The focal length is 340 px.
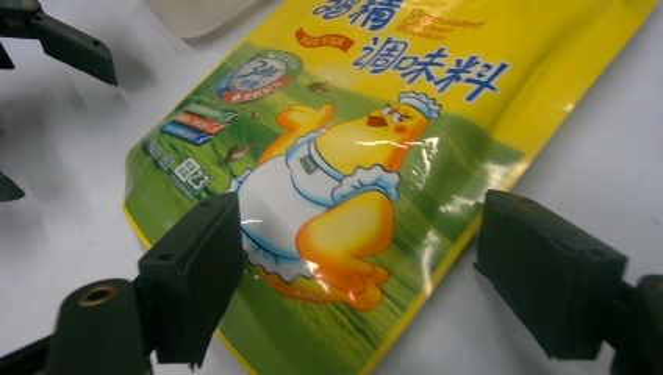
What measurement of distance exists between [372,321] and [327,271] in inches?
0.69

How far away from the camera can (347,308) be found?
0.296ft

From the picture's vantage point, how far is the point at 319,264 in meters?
0.09

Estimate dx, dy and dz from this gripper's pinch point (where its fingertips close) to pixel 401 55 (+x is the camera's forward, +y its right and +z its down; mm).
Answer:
(18, 18, -57)

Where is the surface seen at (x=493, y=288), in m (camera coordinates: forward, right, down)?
(0.097, 0.047, 0.029)

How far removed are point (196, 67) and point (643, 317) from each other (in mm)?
214

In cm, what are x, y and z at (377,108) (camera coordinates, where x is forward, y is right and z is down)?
(11.7, 1.6, -2.7)

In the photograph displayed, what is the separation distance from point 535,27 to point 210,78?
14.2cm

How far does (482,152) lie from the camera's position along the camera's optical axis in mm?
102

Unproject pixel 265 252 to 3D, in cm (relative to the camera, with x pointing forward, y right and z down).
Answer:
(9.9, -1.9, 1.9)

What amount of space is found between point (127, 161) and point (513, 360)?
0.17 m

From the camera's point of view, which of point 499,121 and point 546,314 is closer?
point 546,314

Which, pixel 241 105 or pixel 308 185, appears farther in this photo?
pixel 241 105

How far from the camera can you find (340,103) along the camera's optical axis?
12.4cm

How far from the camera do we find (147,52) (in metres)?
0.22

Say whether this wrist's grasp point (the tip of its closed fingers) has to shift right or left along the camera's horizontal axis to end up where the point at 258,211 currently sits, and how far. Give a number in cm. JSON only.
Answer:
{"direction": "left", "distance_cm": 3.1}

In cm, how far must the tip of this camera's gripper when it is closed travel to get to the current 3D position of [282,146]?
3.3

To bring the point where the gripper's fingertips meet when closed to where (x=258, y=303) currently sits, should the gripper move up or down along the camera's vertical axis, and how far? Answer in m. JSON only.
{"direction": "down", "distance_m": 0.026}

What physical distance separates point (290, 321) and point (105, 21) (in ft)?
0.96

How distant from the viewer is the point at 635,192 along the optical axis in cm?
10.0

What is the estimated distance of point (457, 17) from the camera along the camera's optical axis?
128 mm

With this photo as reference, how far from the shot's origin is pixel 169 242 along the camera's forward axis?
6.6 cm

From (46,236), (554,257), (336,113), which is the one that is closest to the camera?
(554,257)

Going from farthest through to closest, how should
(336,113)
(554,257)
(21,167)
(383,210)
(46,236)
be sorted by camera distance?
(21,167) → (46,236) → (336,113) → (383,210) → (554,257)

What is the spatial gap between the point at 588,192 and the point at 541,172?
0.01m

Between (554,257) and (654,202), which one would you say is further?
(654,202)

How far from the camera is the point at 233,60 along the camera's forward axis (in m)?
0.17
